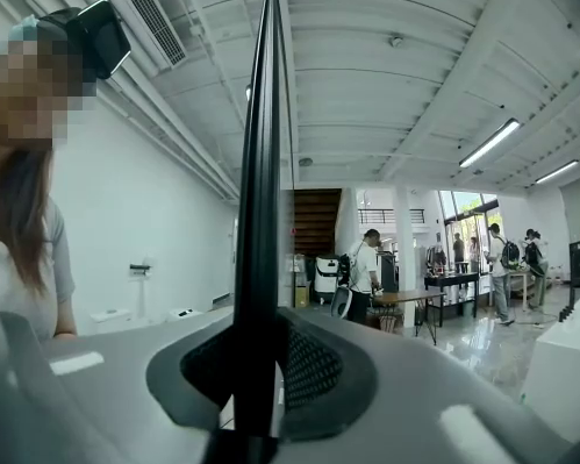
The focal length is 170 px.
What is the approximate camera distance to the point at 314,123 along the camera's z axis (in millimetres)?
1806

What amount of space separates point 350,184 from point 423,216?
2400 mm

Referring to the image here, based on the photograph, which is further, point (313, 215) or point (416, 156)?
point (313, 215)

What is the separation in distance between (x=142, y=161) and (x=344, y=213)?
3.370 m

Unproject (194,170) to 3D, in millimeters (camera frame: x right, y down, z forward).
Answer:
(-1332, -865, 2163)

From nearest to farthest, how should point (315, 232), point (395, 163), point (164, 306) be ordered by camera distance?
1. point (164, 306)
2. point (395, 163)
3. point (315, 232)

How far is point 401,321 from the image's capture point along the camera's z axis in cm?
259.8

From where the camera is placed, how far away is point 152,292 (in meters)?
1.583

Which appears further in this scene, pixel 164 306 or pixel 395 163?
pixel 395 163

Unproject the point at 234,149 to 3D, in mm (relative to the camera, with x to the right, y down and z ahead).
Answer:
(-771, -1162, 2231)

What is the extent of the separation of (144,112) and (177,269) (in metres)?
1.882

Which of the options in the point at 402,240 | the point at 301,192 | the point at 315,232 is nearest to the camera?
the point at 402,240

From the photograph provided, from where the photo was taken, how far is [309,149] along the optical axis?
90.95 inches

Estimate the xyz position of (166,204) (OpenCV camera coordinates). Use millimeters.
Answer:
(-1533, -338, 1865)

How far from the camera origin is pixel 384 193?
3.698 metres

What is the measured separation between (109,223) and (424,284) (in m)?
4.628

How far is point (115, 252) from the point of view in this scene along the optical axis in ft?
3.791

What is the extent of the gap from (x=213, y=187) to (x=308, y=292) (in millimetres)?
2609

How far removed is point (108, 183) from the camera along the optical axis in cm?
105.8

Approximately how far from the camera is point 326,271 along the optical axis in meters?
3.468

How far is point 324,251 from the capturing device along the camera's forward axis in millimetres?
4054

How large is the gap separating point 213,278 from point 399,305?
3.331 m

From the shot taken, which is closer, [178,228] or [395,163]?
[178,228]
